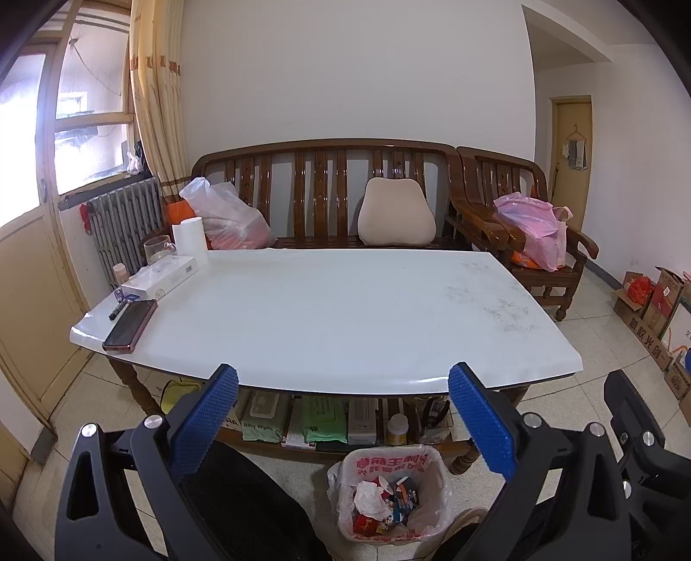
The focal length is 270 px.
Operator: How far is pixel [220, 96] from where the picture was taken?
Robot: 123 cm
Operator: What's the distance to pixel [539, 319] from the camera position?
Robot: 41 cm
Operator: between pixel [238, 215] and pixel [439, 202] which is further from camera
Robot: pixel [439, 202]
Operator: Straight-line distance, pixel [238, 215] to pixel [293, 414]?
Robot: 94 cm
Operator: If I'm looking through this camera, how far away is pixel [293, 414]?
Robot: 63 cm
